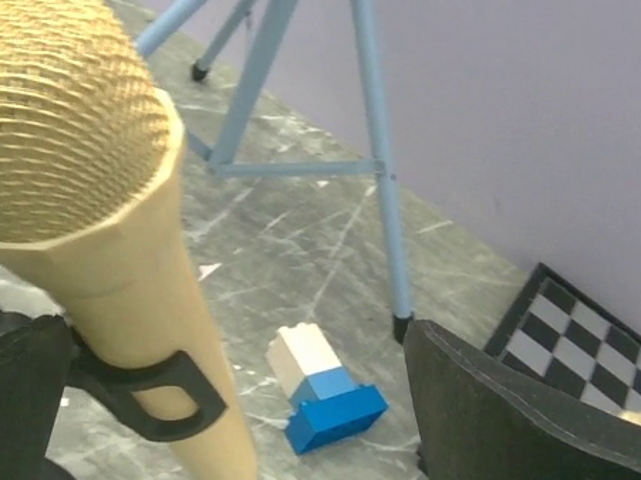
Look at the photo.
**Question:** If I add a logo on one half, which half makes it overlap the tan microphone at (39, 112), left or right?
**Answer:** left

**Question:** If the gripper slid straight sideways into the blue-and-white block at (340, 406), which side of the blue-and-white block at (340, 406), as the camera sees it, would not take the hit, right or left?
**Answer:** right

**Question:** In standard image coordinates, is the x value of the tan microphone at (39, 112) greater than half the image width?
**Answer:** no

